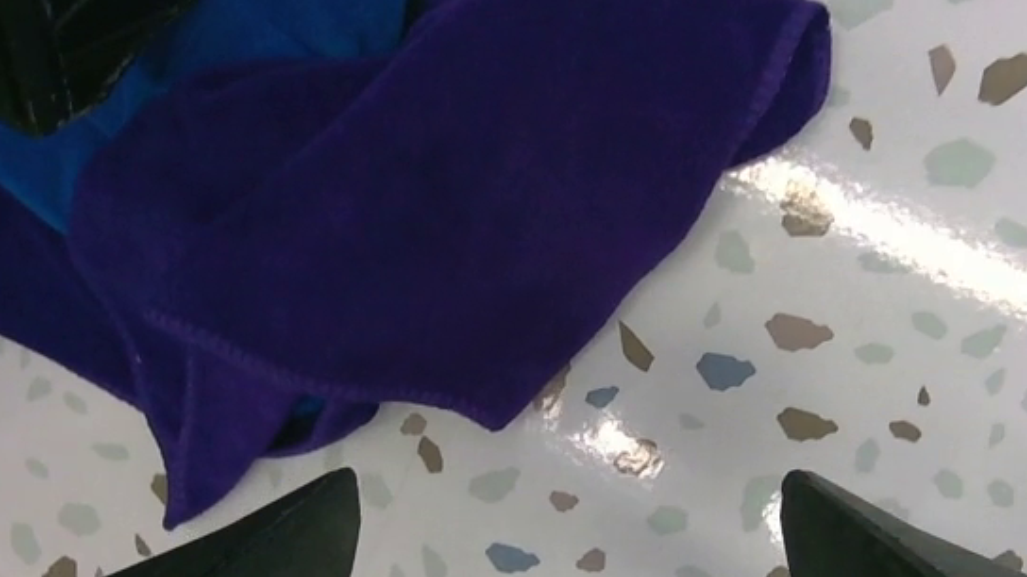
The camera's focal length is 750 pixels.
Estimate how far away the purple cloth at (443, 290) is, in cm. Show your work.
Real span ≈ 12.3 cm
Edges: (350, 60), (499, 427)
Apparent span = √((499 − 350)² + (427 − 60)²) = 396 px
Distance = focal length × real span / apparent span = 750 × 12.3 / 396 = 23.3 cm
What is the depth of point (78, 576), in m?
0.309
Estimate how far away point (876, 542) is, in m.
0.104
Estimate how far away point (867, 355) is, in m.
0.238
